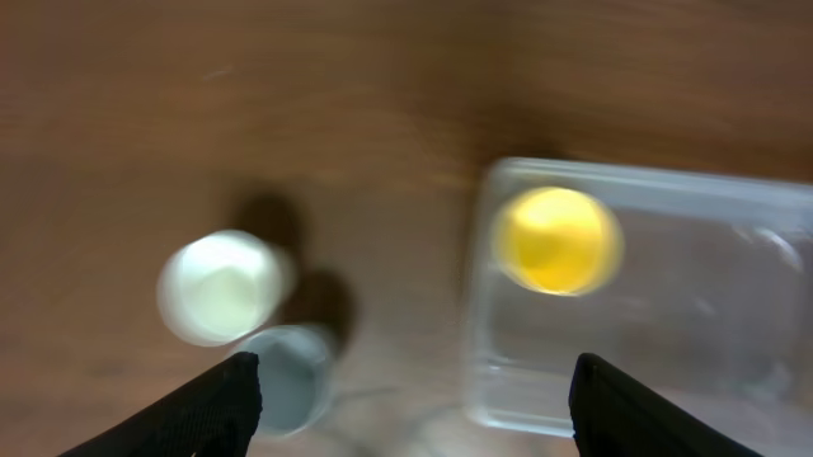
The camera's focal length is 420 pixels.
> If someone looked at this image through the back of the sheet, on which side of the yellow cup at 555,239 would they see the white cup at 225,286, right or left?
Right
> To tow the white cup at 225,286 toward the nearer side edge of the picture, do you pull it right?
No
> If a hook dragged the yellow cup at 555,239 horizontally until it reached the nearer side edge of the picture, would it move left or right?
Right
